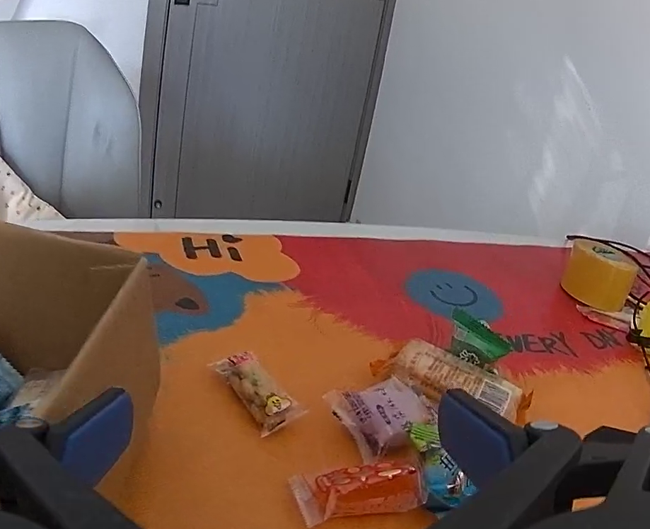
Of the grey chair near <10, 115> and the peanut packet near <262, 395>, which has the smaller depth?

peanut packet

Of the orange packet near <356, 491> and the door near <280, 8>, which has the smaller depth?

orange packet

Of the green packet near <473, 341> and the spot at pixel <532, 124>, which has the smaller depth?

green packet near <473, 341>

